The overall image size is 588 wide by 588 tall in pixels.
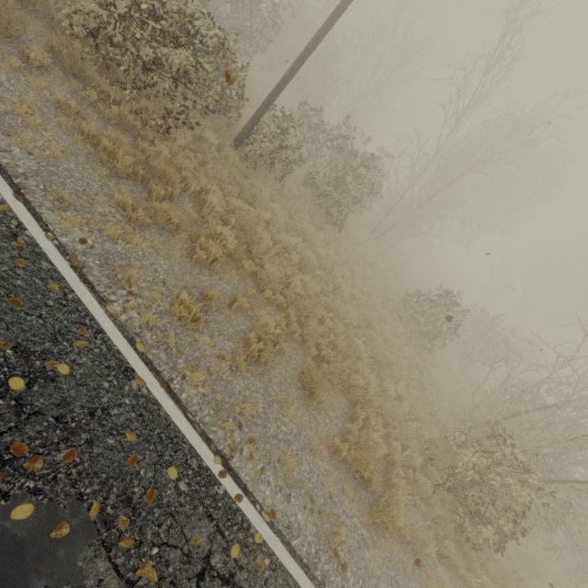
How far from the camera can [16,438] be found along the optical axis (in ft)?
9.30

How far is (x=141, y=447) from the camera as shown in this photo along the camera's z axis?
357cm

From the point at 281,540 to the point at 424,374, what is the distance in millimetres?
9447

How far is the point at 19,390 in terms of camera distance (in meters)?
3.04

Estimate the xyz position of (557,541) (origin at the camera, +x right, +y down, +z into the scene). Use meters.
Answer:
(10.32, 9.70, 11.52)

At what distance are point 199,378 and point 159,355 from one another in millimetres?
721

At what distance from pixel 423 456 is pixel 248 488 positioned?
639 centimetres

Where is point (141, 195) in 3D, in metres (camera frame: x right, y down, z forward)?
(-3.20, -2.08, 6.18)

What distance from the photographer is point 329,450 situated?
6066 mm

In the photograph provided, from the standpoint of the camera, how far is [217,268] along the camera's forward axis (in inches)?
253

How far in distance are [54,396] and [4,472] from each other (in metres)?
0.75

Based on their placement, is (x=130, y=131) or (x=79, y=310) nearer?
(x=79, y=310)

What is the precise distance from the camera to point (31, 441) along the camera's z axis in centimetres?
290

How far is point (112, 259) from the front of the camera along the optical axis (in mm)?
4887

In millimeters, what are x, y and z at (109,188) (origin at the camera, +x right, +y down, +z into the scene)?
(-3551, -2028, 5668)

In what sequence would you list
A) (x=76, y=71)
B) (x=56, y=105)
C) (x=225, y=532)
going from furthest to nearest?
1. (x=76, y=71)
2. (x=56, y=105)
3. (x=225, y=532)

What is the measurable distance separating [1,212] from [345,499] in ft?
23.7

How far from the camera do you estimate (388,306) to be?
13.2 m

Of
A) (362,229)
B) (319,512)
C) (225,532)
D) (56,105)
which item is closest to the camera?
(225,532)

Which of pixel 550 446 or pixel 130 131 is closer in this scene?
pixel 130 131

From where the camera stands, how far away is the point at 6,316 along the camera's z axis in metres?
3.31

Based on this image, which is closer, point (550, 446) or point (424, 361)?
point (550, 446)

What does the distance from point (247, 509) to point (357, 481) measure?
3012mm
